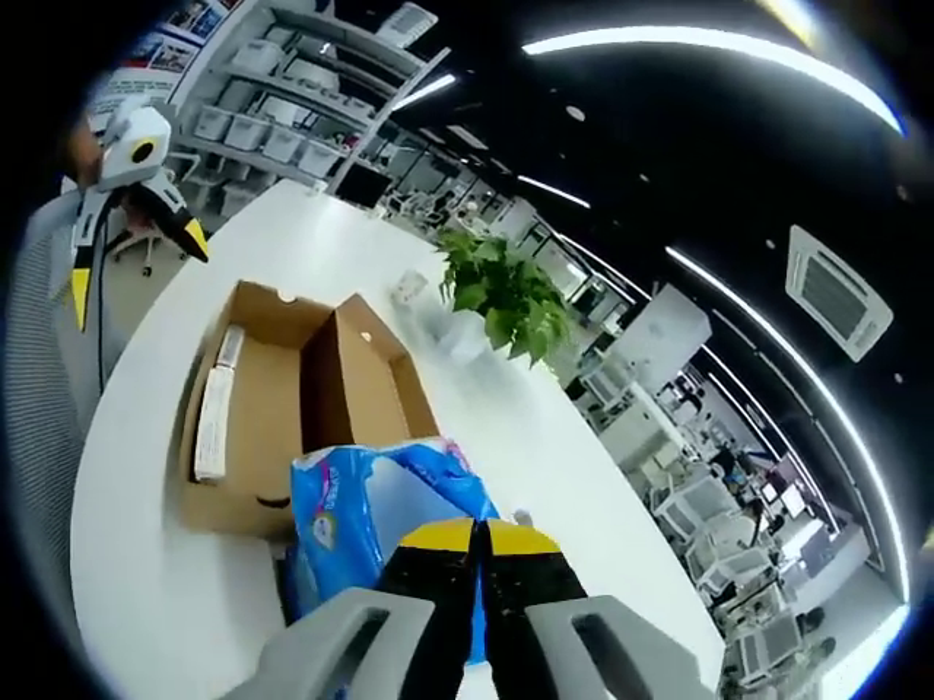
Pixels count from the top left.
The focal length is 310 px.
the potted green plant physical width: 16.3 cm
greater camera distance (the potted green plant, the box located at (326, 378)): The potted green plant
